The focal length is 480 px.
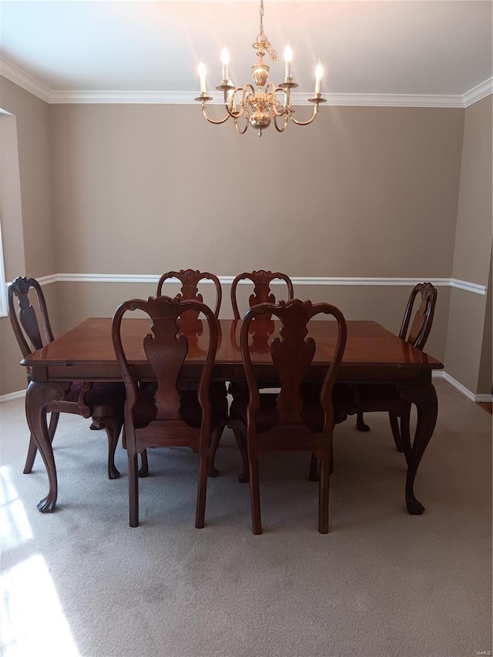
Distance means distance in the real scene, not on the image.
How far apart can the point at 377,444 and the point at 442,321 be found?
1.74 m

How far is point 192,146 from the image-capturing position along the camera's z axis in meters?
4.00

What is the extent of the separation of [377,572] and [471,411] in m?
2.04

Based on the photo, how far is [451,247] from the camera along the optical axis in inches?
163

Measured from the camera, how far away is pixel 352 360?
2111 millimetres

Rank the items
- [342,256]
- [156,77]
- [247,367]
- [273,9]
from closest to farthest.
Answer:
1. [247,367]
2. [273,9]
3. [156,77]
4. [342,256]

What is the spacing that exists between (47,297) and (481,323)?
3477mm

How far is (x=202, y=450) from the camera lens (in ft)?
6.86

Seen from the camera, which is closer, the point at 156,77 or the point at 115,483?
the point at 115,483

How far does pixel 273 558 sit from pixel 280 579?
0.40 ft

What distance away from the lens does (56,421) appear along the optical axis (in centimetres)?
272

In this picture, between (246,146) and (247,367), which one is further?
(246,146)

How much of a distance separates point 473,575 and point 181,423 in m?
1.30

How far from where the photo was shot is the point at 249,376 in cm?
195

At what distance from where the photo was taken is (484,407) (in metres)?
3.60

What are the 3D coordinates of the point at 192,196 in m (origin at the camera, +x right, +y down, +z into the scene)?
(-0.46, -1.12, 4.07)

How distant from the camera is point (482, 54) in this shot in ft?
9.68

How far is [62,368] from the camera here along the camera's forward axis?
2.11 meters

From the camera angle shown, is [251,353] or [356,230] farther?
[356,230]

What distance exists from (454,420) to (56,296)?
132 inches

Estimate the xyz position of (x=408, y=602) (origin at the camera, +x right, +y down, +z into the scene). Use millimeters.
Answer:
(579, 978, 1704)

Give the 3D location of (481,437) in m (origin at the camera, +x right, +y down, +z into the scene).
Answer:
(1.52, 0.70, 3.09)

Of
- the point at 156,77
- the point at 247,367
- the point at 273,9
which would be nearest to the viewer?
the point at 247,367
